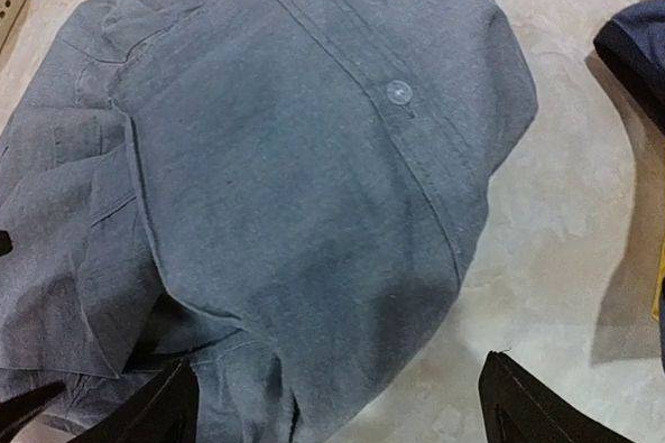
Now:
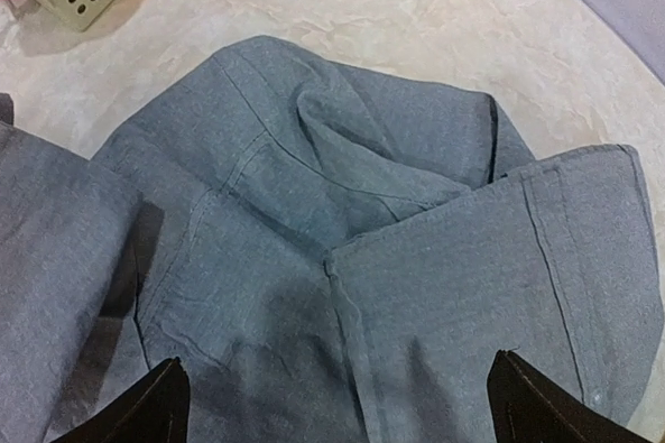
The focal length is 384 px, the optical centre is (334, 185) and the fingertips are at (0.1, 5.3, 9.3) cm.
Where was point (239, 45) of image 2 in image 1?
[68, 19]
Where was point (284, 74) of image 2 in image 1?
[93, 18]
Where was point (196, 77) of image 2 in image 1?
[49, 54]
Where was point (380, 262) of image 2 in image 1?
[142, 78]
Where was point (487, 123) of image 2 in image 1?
out of view
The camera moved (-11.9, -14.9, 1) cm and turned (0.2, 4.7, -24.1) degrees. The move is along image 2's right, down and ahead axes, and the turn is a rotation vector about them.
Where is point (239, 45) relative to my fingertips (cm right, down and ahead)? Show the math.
Same point in image 1: (68, 19)
Lens distortion: too large to triangulate
Depth by eye ≈ 24.5 cm
Right of the camera ≈ -6.5 cm
Down from the camera ≈ -9.6 cm
From the fingertips = (right, down, depth) - fingertips = (-6.5, -9.6, 24.5) - (0.1, 5.3, 9.3) = (-6.6, -14.9, 15.2) cm
Between the fingers? no
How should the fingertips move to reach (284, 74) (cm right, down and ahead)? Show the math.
Same point in image 1: (93, 18)
Lens distortion: too large to triangulate
Depth by eye ≈ 23.8 cm
Right of the camera ≈ -3.3 cm
Down from the camera ≈ -7.2 cm
From the fingertips = (right, down, depth) - fingertips = (-3.3, -7.2, 23.8) - (0.1, 5.3, 9.3) = (-3.4, -12.5, 14.5) cm
Between the fingers? no
